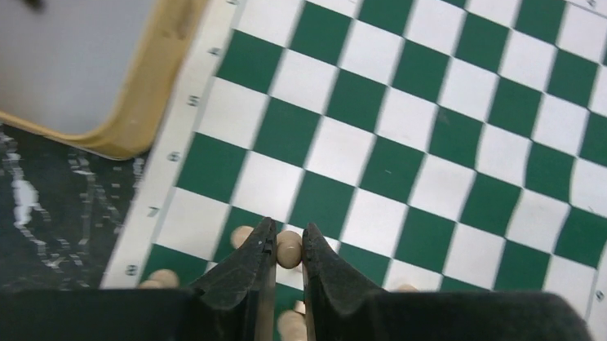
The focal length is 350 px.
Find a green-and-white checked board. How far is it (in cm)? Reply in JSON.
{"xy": [419, 118], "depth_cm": 24.0}
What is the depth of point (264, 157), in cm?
22.7
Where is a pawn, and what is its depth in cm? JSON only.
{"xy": [287, 236], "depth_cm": 13.1}
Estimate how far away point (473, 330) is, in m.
0.03
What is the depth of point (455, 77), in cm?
24.5
